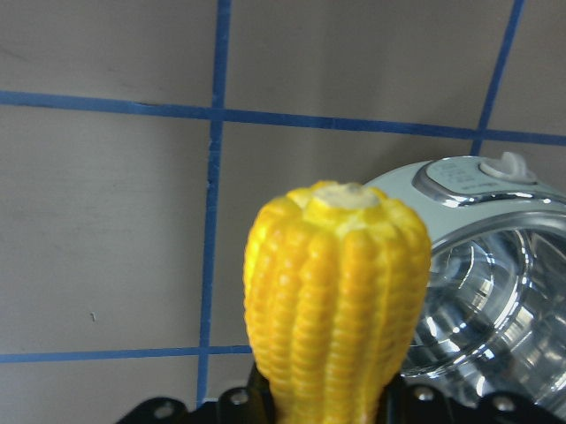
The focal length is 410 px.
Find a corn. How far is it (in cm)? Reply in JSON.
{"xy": [337, 264], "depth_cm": 9.7}
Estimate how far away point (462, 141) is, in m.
0.377
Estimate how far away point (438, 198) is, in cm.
28.8
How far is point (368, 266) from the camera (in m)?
0.096
